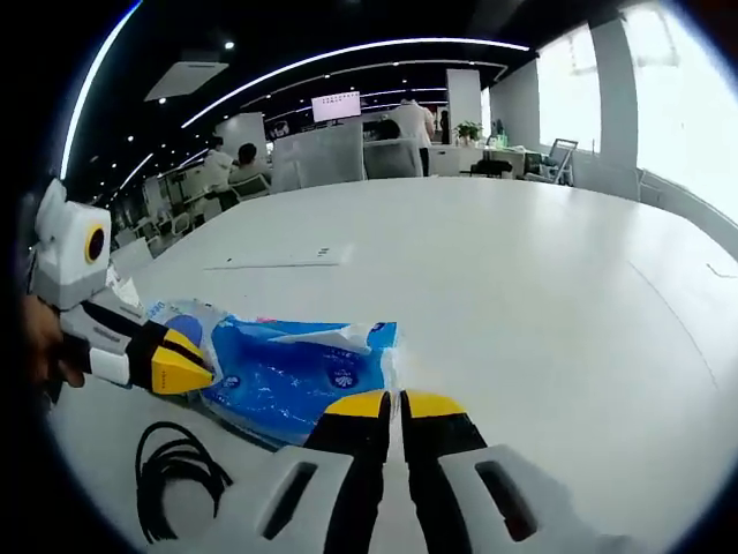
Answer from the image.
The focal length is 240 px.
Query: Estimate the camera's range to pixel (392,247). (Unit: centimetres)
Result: 36.3 centimetres
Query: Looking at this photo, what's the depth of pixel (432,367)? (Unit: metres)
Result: 0.182 metres
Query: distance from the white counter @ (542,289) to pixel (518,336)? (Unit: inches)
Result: 3.5 inches
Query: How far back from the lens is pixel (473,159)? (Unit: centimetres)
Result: 278.7 centimetres
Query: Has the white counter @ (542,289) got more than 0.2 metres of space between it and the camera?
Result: Yep
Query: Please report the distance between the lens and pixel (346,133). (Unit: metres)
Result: 0.922 metres
